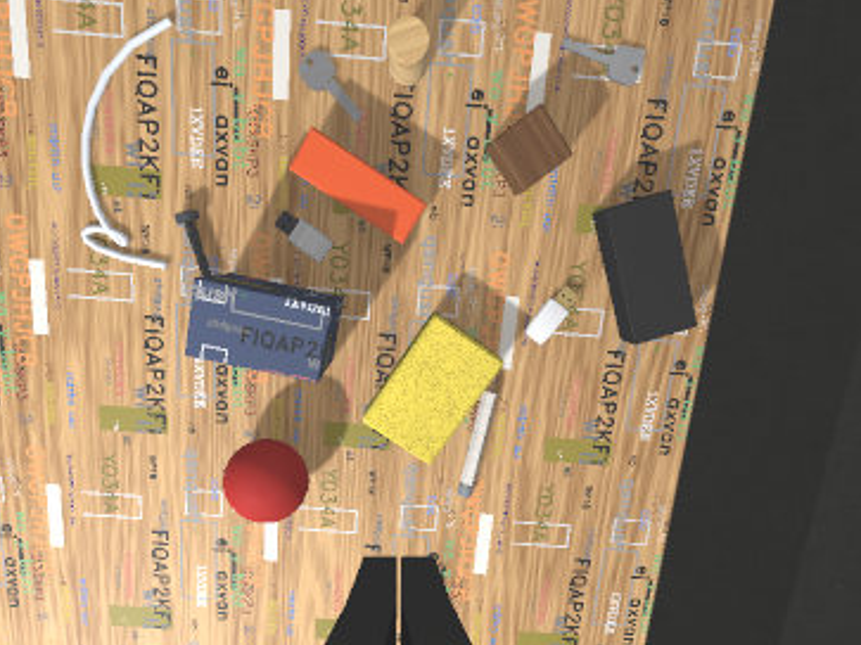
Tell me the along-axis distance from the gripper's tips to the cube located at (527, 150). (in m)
0.27 m
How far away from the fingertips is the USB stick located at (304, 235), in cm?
32 cm
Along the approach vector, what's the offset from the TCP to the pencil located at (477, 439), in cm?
30 cm
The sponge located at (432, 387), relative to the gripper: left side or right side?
right
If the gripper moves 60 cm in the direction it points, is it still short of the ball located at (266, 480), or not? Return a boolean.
false
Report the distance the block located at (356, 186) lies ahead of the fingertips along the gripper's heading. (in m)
0.28 m
